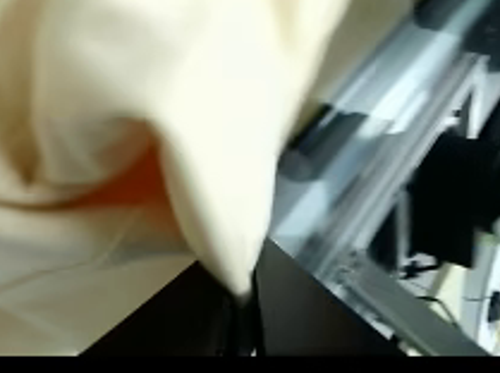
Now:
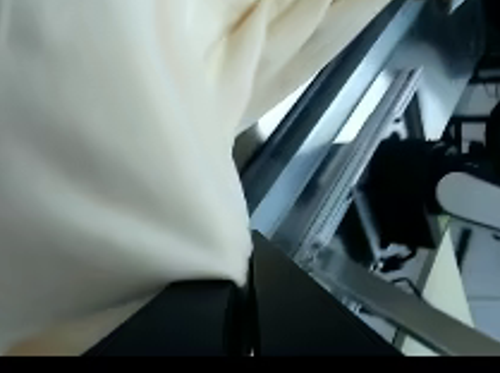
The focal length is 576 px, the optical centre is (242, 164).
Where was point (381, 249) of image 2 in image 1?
[408, 258]
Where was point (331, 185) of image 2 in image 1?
[374, 178]
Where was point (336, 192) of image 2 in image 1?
[379, 188]
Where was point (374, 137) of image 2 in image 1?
[429, 130]
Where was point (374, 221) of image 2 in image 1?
[408, 228]
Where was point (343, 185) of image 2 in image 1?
[388, 181]
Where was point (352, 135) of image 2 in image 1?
[406, 124]
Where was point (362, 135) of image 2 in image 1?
[416, 126]
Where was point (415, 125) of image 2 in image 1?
[464, 120]
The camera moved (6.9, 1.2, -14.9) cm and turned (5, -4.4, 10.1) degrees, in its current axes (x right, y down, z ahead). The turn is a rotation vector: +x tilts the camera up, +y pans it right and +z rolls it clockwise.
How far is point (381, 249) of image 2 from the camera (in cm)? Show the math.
Match in image 1: (408, 258)
Lens distortion: small
Corrected for the turn = (408, 258) rotated by (-5, 4.4, -10.1) degrees = (479, 277)
Shift in x = 479 - 381 = 98 px
Pixels from centre = 479 - 242 = 237 px
Depth = (focal length * move right - pixels from centre * move ahead) / shift = (576 * 6.9 - 237 * (-14.9)) / 98 = (3974.4 - (-3531.3)) / 98 = 7505.7 / 98 = 76.6 cm
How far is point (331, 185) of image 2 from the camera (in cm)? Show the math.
Match in image 1: (374, 178)
Lens distortion: small
Corrected for the turn = (374, 178) rotated by (-5, 4.4, -10.1) degrees = (427, 201)
Shift in x = 427 - 331 = 96 px
Pixels from centre = 427 - 242 = 185 px
Depth = (focal length * move right - pixels from centre * move ahead) / shift = (576 * 6.9 - 185 * (-14.9)) / 96 = (3974.4 - (-2756.5)) / 96 = 6730.9 / 96 = 70.1 cm
